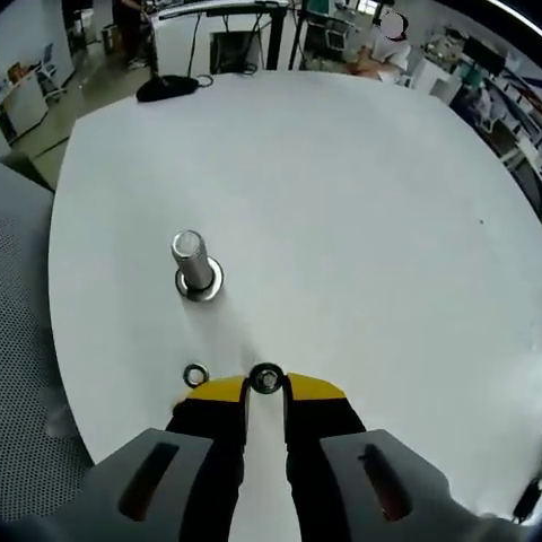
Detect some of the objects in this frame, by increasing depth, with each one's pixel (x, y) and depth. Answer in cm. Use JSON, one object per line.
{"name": "silver metal bolt", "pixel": [267, 378], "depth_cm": 12.2}
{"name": "silver metal bolt", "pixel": [199, 277], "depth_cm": 15.4}

